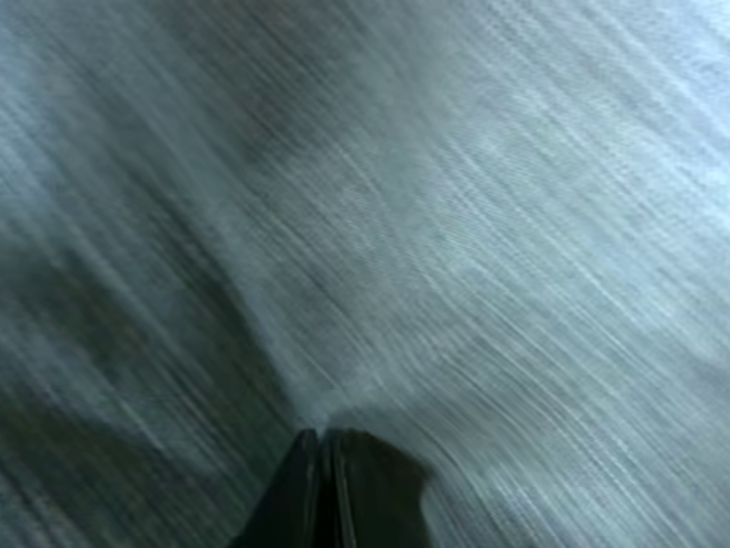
How far does the spot at (x=615, y=67) lie from the point of view of this shot?
Estimated at 3.7 inches.
I'd like the distance from the camera to the spot at (x=505, y=474).
It's roughly 3.7 inches from the lens.
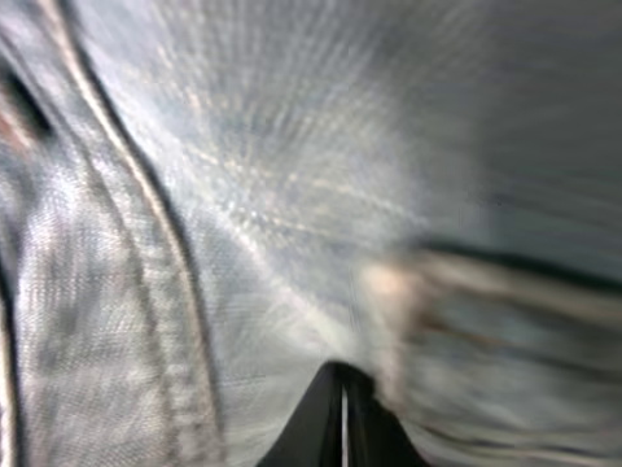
How far does the spot at (x=561, y=292) lie from the point of view of this shot?
Estimated at 3.3 inches.
I'd like the distance from the camera to the spot at (x=280, y=253).
It's roughly 4.0 inches from the lens.
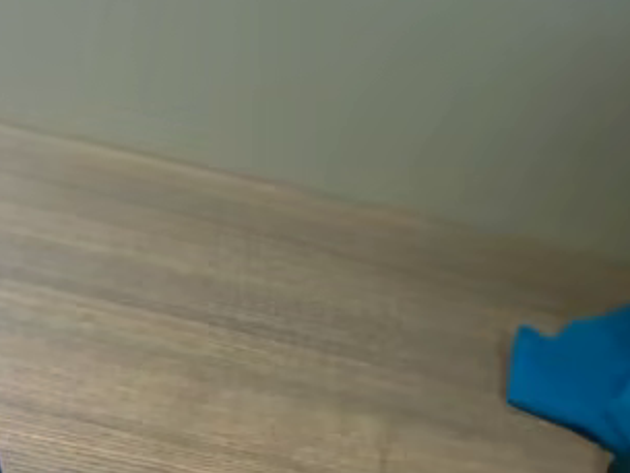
How far does the spot at (x=453, y=9) lie from the point of view of this shot?
Estimated at 21.5 inches.
I'd like the distance from the camera to the spot at (x=265, y=286).
It's roughly 18.9 inches from the lens.
